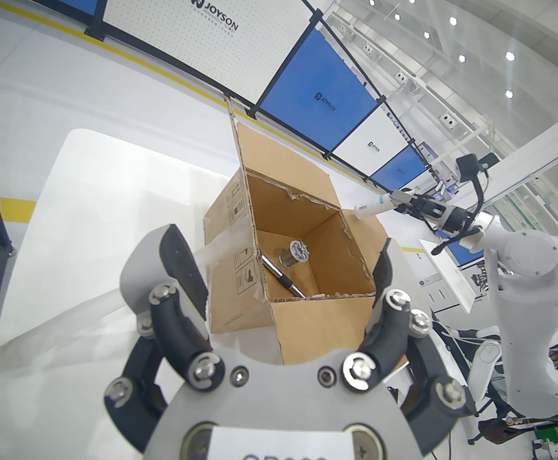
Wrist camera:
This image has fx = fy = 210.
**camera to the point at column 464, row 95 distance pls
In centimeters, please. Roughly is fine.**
Around 476 centimeters.

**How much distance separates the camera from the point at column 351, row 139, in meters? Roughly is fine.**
Around 3.12 meters.

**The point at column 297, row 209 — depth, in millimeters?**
Around 490 millimeters.

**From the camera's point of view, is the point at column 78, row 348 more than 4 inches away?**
Yes.

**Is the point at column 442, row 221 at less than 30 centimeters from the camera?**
No.

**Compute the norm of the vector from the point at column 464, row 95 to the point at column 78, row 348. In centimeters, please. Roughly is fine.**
Around 741 centimeters.

